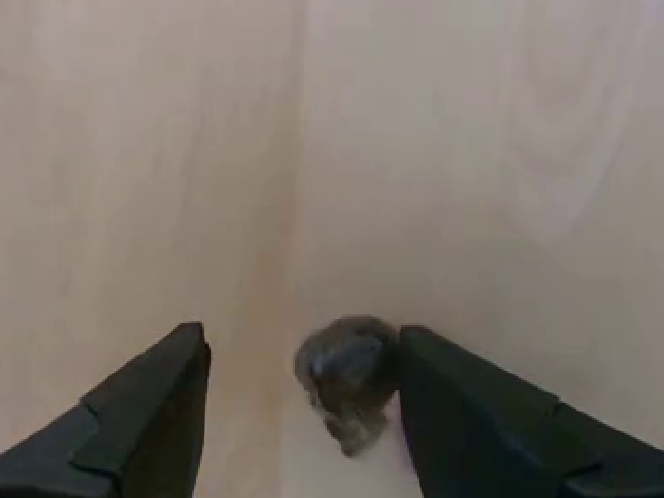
### Is the spot at (185, 0) less than 0.17 metres away from where the picture was taken?
[A] Yes [B] No
A

### Find the real distance, not the image one, between the pale wooden tabletop at (23, 132) and the spot at (644, 430).
[A] 0.225 metres [B] 0.143 metres [C] 0.091 metres
B

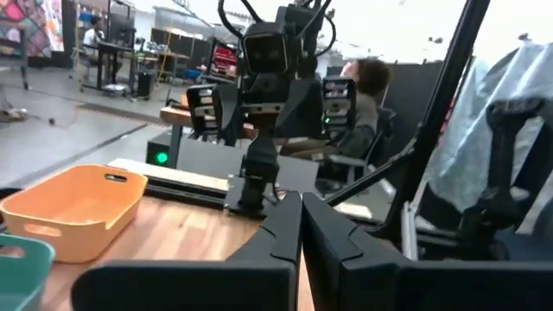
### Is the spot at (429, 232) less than 1.4 metres away from where the picture was taken?
[A] Yes [B] No
A

### Find the real distance, not the image one, between the spot at (359, 38) and the spot at (63, 279).
[A] 5.060 metres [B] 3.504 metres
A

